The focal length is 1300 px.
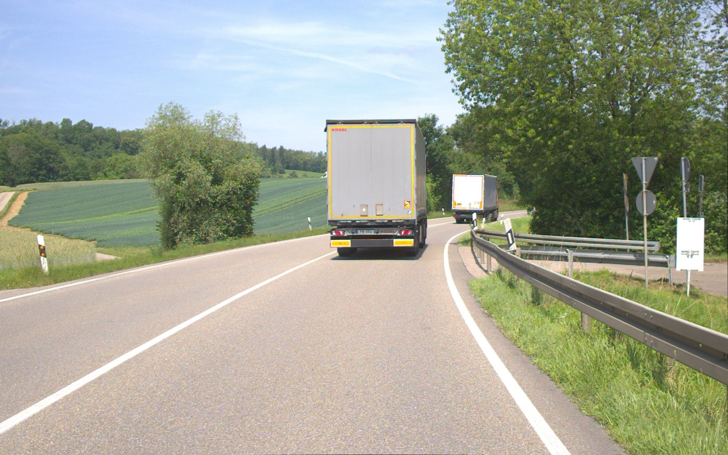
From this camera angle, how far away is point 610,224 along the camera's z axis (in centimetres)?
4812

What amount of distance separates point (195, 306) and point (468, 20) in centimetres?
3268

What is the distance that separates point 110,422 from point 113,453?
1057 millimetres

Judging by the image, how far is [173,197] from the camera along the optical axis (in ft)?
246

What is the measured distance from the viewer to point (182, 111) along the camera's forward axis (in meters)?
78.2

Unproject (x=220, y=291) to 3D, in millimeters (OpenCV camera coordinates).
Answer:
(-2564, 1230, 23666)

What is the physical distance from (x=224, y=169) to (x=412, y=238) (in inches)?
1637

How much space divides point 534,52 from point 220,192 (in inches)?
1277

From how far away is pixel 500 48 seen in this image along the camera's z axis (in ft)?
159

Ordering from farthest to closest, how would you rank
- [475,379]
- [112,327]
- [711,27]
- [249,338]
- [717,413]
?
[711,27], [112,327], [249,338], [475,379], [717,413]

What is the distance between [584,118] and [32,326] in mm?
34006

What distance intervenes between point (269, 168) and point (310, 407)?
67860mm

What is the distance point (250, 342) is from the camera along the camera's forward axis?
14616 mm

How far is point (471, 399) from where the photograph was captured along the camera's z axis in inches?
411

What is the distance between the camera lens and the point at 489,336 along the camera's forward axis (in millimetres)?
15460

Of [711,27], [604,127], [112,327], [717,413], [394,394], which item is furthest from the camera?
[604,127]

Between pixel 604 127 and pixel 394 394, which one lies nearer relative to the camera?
pixel 394 394

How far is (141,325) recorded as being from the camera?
16845mm

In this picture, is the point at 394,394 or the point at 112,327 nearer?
the point at 394,394

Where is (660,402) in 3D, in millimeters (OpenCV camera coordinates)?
(2143, 1281, 9319)

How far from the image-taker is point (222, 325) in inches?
657

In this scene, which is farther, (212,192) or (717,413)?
(212,192)

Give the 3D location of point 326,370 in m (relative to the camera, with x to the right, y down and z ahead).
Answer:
(-0.33, 1.39, 12.29)
